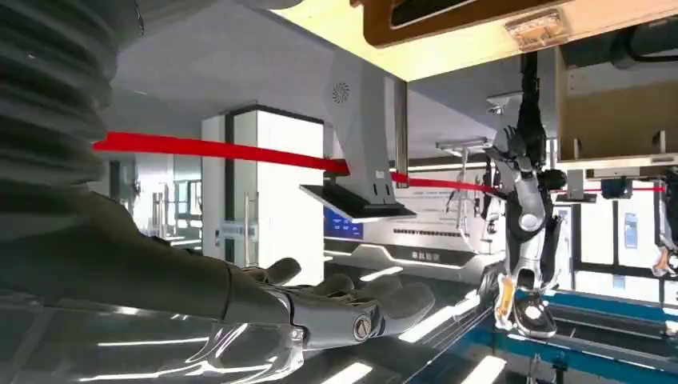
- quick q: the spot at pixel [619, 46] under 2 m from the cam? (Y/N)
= Y
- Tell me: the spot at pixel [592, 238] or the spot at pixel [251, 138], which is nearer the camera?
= spot at pixel [251, 138]
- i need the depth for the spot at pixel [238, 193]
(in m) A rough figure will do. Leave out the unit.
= 3.6
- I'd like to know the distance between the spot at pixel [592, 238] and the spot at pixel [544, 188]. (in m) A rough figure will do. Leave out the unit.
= 6.2
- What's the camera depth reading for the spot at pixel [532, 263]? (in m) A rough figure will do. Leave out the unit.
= 1.7
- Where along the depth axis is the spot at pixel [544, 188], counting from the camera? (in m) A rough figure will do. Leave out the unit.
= 1.8
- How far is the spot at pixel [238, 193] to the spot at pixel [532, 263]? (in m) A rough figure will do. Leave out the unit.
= 2.8
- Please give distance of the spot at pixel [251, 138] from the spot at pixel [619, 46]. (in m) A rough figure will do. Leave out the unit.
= 3.0
